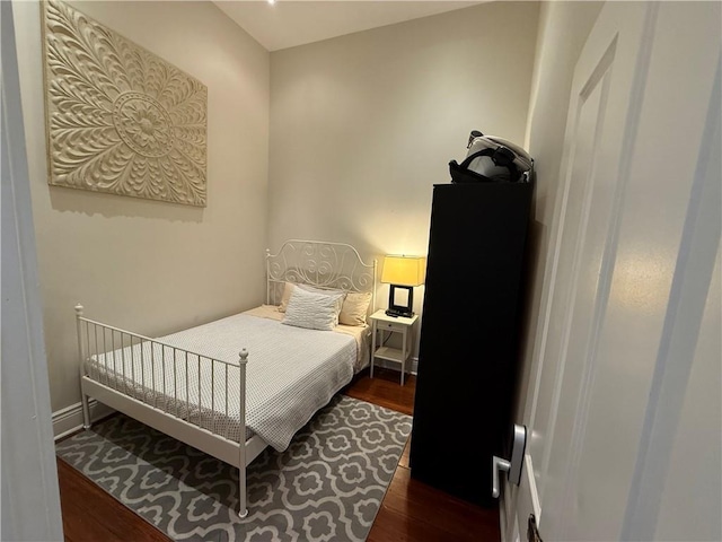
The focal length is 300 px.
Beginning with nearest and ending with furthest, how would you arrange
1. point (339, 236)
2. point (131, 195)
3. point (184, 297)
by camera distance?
point (131, 195)
point (184, 297)
point (339, 236)

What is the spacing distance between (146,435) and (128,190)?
1.78 meters

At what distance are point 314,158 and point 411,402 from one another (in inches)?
109

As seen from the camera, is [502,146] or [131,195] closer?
[502,146]

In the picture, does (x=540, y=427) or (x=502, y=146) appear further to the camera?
(x=502, y=146)

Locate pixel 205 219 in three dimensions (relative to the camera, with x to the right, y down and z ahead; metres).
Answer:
(-1.53, -0.50, 2.97)

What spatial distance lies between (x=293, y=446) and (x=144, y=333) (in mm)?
1565

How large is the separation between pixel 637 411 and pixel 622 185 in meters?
0.28

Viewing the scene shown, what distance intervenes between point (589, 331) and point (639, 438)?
20 cm

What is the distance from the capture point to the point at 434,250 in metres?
1.67

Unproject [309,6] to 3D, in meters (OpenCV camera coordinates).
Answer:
(-0.47, -2.42, 2.77)

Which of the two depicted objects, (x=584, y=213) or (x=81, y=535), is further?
(x=81, y=535)

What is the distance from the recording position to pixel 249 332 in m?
2.78

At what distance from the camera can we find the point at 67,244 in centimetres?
201

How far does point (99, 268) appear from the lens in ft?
7.22

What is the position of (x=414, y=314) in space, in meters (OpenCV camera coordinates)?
(0.55, 0.44, 3.10)

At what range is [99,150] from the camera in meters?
2.09

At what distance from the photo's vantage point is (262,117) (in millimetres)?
3539

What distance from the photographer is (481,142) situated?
5.52ft

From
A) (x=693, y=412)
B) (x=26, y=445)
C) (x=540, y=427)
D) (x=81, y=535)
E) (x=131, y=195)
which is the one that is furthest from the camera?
(x=131, y=195)

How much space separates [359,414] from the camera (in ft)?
8.13

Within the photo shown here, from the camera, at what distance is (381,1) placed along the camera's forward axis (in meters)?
2.70

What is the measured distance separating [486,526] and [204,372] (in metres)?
1.86
